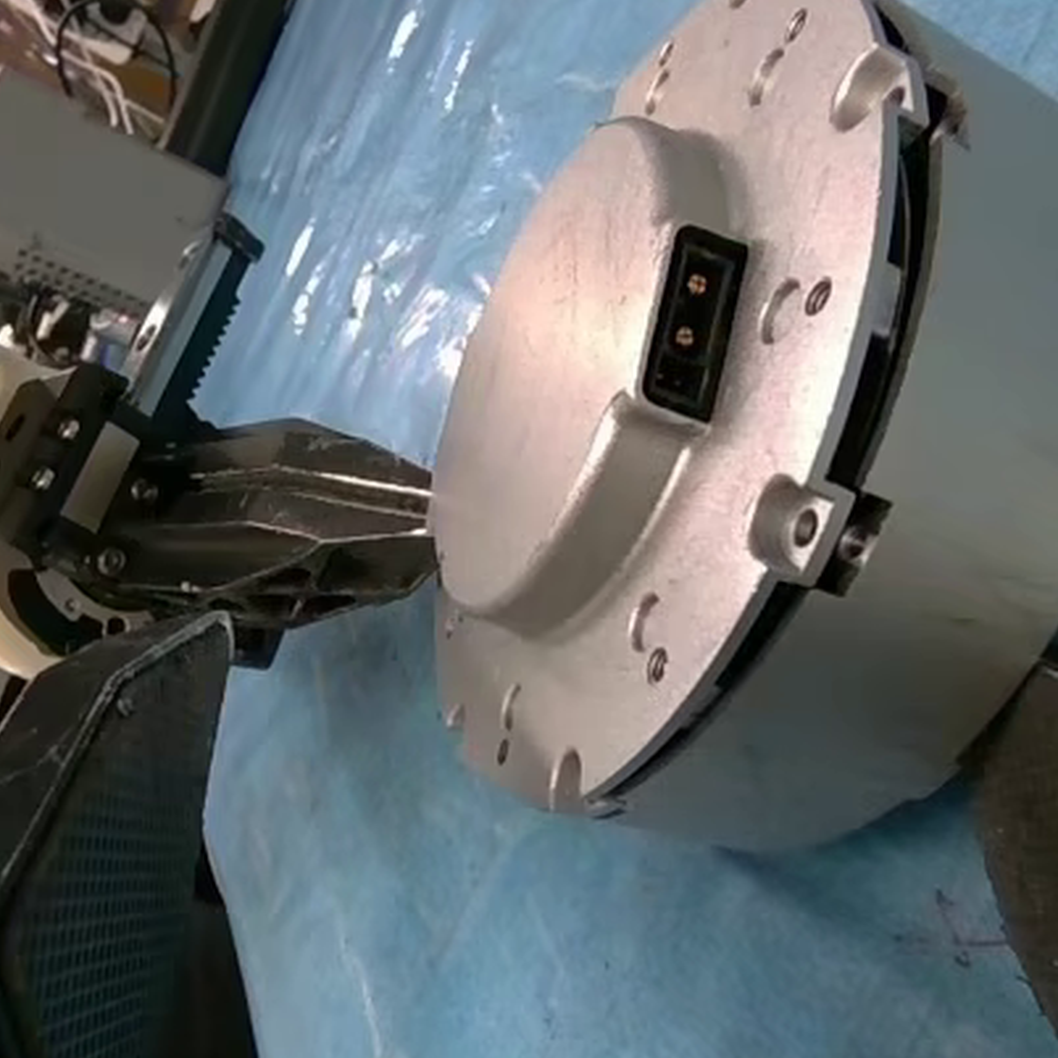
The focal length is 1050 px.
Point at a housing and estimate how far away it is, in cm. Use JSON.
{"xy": [822, 432], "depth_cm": 7.2}
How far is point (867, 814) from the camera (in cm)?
9.1
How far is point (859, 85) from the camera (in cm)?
8.0
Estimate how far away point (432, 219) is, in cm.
31.7
